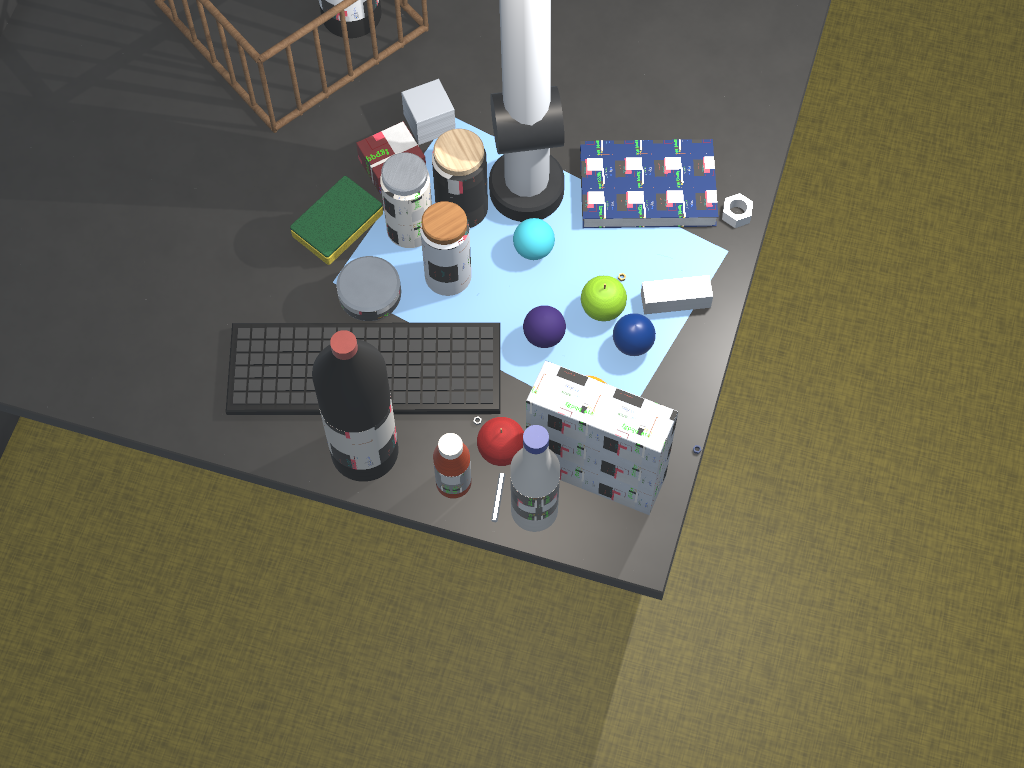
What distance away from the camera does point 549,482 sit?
215.1 cm

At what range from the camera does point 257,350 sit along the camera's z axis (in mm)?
2371

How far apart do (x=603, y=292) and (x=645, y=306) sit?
0.066 meters

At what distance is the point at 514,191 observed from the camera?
8.033 ft

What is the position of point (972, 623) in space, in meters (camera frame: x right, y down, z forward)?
(0.743, 0.386, 2.894)

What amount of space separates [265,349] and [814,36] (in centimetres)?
92.3

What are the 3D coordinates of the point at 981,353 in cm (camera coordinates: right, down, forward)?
(81.2, -5.3, 310.4)

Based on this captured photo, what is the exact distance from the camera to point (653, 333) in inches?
92.60

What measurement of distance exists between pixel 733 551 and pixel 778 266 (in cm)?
54.6

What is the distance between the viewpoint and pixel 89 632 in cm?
289.4

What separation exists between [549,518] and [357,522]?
2.568 ft

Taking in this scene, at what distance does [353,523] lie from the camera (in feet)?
9.753

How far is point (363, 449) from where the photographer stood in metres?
2.217

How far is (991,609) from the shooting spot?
2.904 m

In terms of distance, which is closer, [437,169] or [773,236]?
[437,169]

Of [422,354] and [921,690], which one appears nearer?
[422,354]

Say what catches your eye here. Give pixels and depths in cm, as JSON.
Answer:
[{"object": "cube", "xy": [428, 111], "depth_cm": 248.6}, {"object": "bottle", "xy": [535, 482], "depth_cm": 214.3}]
